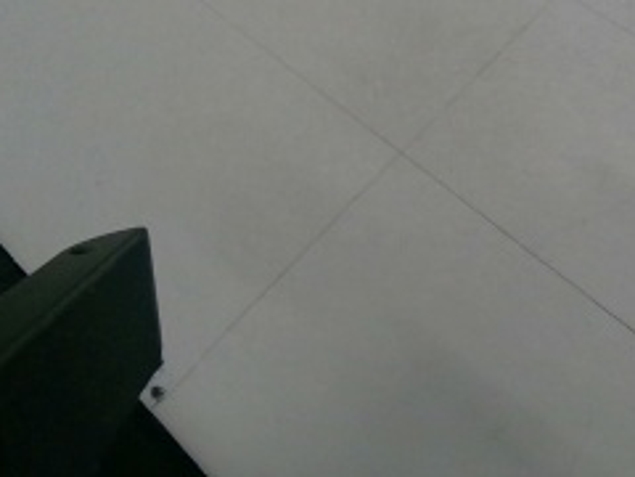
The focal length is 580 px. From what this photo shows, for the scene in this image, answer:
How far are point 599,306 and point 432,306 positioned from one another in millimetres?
50

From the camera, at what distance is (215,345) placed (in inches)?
7.03

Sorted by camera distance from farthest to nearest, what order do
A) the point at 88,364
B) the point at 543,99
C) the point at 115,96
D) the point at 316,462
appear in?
the point at 115,96, the point at 543,99, the point at 316,462, the point at 88,364

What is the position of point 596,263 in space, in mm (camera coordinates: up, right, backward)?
(-8, 87, -170)

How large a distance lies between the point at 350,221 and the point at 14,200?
0.373 feet

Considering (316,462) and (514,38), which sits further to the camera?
(514,38)

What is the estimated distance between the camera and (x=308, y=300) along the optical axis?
179mm

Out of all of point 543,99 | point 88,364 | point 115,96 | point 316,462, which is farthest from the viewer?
point 115,96

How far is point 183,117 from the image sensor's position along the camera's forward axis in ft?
0.682

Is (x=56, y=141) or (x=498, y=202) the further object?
(x=56, y=141)

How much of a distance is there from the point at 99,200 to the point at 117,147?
2.0 cm

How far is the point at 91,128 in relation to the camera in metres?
0.211

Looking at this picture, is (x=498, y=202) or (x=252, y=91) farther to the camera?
(x=252, y=91)

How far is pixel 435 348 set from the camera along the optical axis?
169 mm

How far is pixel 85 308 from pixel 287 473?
4.17 inches

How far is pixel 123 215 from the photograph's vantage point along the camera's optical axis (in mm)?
197

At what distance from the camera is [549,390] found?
160mm

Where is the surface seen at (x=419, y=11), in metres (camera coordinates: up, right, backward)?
(0.086, 0.039, -0.212)

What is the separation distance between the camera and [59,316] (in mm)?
70

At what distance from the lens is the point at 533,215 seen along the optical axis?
0.178m

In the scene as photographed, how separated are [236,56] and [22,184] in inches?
3.37

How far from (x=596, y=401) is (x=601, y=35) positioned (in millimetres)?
130

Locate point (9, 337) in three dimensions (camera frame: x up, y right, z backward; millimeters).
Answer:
(-10, -32, -65)
